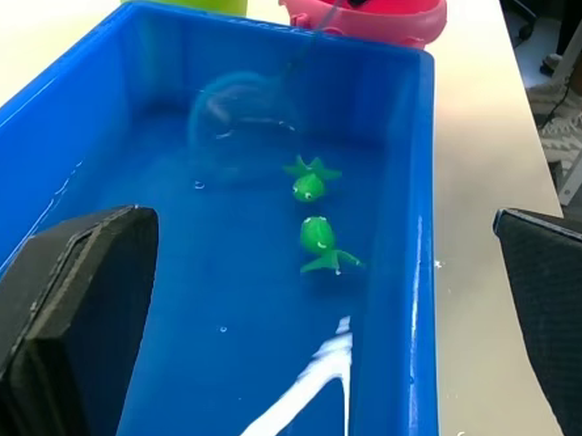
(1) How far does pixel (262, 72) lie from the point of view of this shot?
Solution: roughly 325 mm
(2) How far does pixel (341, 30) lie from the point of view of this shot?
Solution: roughly 312 mm
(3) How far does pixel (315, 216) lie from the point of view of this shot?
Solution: roughly 285 mm
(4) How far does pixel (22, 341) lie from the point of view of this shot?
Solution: roughly 56 mm
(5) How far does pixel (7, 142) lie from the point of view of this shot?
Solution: roughly 226 mm
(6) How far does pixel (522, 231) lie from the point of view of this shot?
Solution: roughly 89 mm
